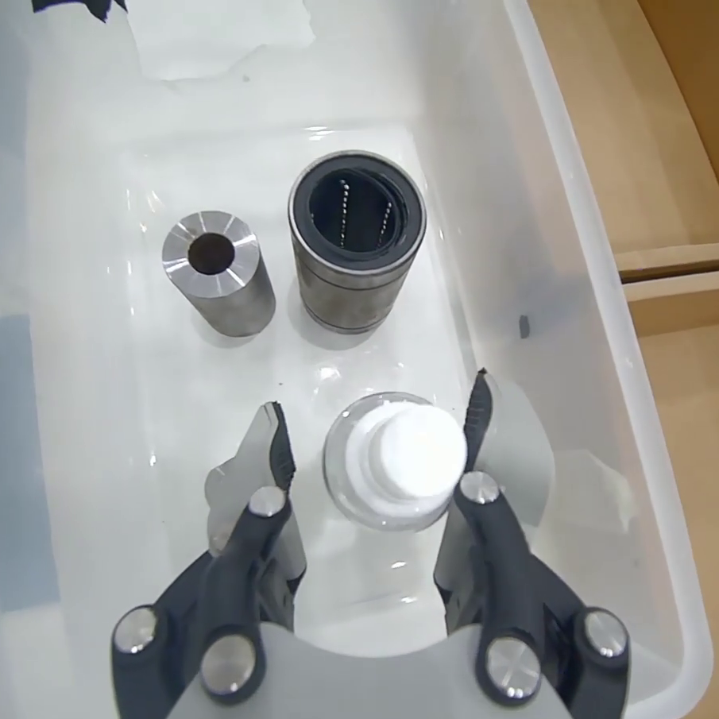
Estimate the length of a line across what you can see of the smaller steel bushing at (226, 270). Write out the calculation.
Physical size: about 3.5 cm
Edges: (190, 301), (258, 244)
Size in the image = sqrt((258 - 190)^2 + (301 - 244)^2) = 89 px
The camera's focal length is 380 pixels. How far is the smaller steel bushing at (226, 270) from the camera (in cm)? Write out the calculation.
Distance from the camera = focal length * physical size / size in the image = 380 * 3.5 / 89 = 14.9 cm
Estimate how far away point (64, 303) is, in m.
0.187
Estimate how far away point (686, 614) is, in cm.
10.7
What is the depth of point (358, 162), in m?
0.142
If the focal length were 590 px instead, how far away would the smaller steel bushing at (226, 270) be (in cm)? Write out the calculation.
Distance from the camera = focal length * physical size / size in the image = 590 * 3.5 / 89 = 23.2 cm
